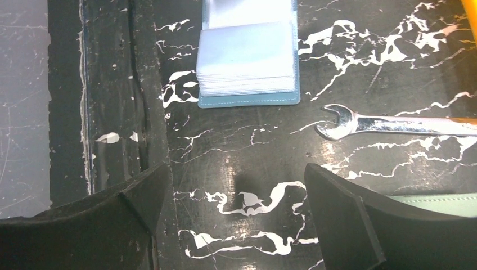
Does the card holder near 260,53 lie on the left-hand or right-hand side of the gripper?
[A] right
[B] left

[A] right

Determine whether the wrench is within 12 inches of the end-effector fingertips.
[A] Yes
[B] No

[A] Yes

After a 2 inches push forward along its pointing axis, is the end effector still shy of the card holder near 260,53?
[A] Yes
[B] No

[A] Yes

